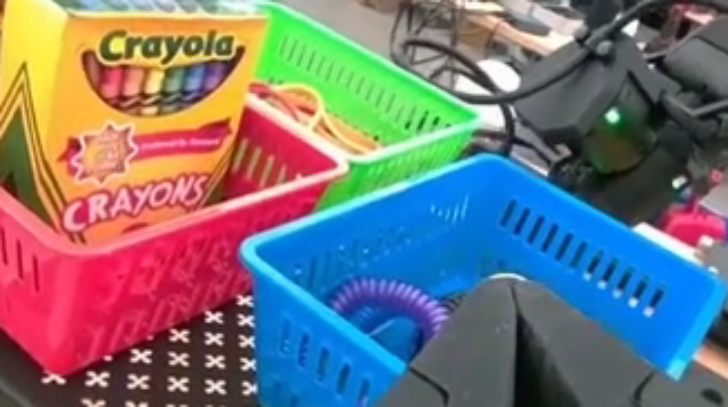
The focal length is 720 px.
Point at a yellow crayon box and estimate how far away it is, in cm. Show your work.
Pixel: (132, 43)
Edges: (4, 59), (238, 120)
Size in the image = sqrt((238 - 4)^2 + (120 - 59)^2) = 242 px
True size: about 7.5 cm
Distance from the camera = focal length * true size / size in the image = 720 * 7.5 / 242 = 22.3 cm
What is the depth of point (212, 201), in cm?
26.7
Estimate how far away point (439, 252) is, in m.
0.295
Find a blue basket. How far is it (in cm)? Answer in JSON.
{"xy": [468, 223], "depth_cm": 30.8}
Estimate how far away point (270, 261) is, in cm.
20.1
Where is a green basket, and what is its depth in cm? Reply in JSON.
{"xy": [392, 107], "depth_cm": 37.5}
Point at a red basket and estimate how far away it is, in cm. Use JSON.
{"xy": [76, 299], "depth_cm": 18.4}
